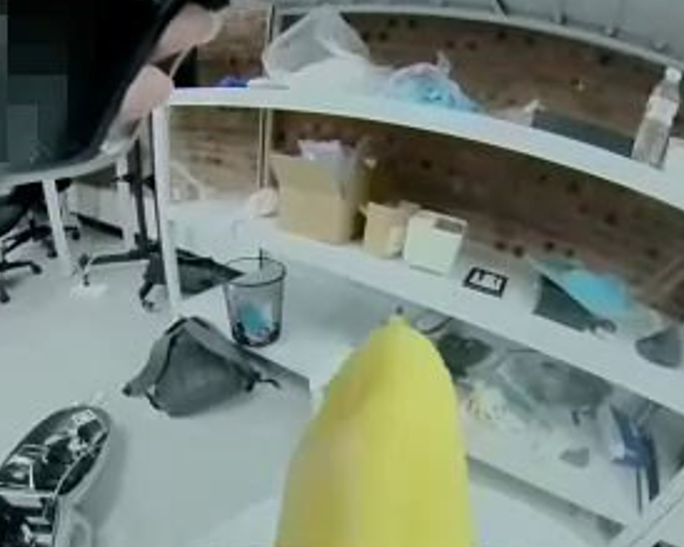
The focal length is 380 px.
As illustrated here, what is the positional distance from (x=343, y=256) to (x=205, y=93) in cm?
68.2

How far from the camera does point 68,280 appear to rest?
210.2cm

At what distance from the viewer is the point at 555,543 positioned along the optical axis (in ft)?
2.77

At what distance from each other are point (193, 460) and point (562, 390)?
1.26 m

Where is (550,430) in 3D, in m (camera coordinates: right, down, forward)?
(0.671, 0.479, 1.022)

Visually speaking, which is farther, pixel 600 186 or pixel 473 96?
pixel 473 96

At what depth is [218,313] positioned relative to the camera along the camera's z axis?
1543 mm

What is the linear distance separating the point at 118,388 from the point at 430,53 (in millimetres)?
1741

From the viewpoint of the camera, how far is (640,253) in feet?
3.73

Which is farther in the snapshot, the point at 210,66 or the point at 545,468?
the point at 210,66

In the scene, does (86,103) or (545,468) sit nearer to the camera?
(86,103)

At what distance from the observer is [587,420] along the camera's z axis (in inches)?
42.54

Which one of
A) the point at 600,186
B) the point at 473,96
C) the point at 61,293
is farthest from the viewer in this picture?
the point at 61,293

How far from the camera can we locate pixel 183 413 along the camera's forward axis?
1233 mm

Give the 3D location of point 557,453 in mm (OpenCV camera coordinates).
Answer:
(655, 517, 934)

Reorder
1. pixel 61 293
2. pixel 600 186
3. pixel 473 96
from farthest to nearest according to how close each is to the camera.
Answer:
1. pixel 61 293
2. pixel 473 96
3. pixel 600 186

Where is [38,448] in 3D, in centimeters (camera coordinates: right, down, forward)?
(-93.2, 46.4, 89.5)

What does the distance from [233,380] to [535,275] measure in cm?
110.1

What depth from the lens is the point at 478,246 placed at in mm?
1374

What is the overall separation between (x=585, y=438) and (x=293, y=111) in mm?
1832

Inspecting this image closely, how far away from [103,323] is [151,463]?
0.96m

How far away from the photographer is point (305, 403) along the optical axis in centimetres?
134.4

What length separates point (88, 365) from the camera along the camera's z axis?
4.681 feet
